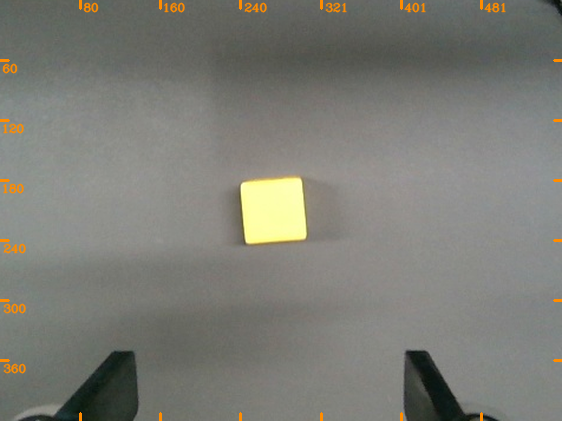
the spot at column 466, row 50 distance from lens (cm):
40.3
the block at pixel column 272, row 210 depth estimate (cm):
37.2
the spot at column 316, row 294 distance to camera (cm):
43.0
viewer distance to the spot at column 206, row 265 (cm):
43.0
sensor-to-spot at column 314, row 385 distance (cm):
44.0
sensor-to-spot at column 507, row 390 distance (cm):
43.4
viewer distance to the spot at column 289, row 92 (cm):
41.1
